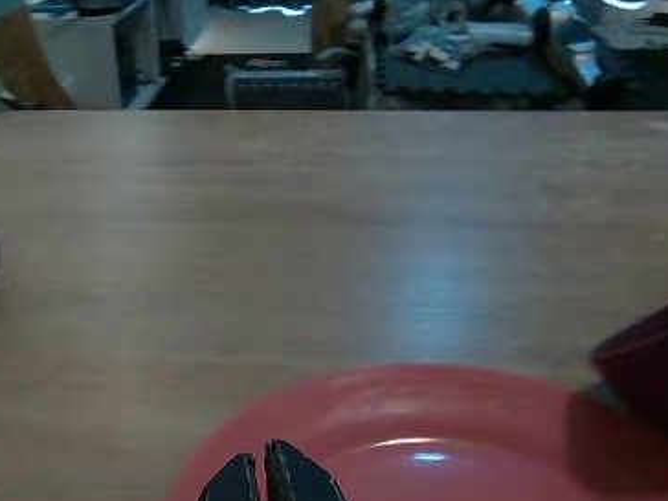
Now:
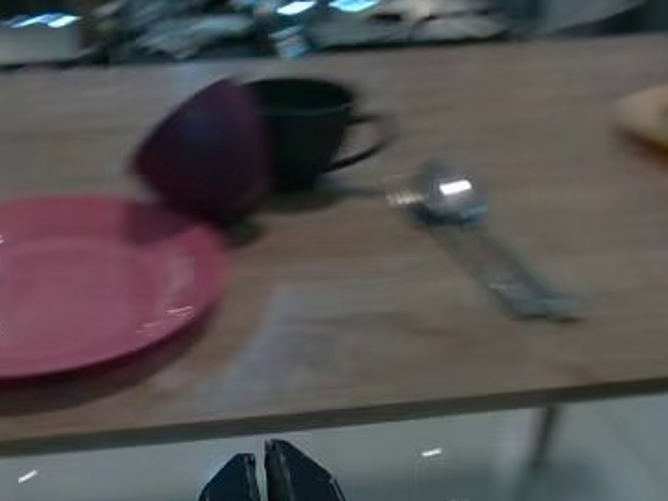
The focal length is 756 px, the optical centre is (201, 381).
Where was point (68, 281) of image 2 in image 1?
[474, 479]
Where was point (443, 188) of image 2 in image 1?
out of view
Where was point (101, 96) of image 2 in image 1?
[425, 140]
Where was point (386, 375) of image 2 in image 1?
out of view
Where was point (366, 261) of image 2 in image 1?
out of view
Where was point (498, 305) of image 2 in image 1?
out of view
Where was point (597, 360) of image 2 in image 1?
out of view
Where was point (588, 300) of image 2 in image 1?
out of view
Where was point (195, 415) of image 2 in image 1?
out of view
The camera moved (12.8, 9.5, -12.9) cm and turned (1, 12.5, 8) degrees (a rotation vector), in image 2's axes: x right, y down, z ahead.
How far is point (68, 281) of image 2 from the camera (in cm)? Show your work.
Same point in image 1: (474, 479)
Lens distortion: small
Corrected for the turn = (474, 479) rotated by (-1, -12.5, -8) degrees = (310, 461)
Disparity in x = 310 - 68 = 242 px
Pixels from centre = 310 - 201 = 109 px
Depth = (focal length · move right - pixels from centre · move ahead) / disparity = (756 · 12.8 - 109 · (-12.9)) / 242 = (9676.8 - (-1406.1)) / 242 = 11082.9 / 242 = 45.8 cm
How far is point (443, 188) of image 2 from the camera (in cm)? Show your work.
Same point in image 1: out of view, so can't triangulate
Depth ≈ 53.1 cm
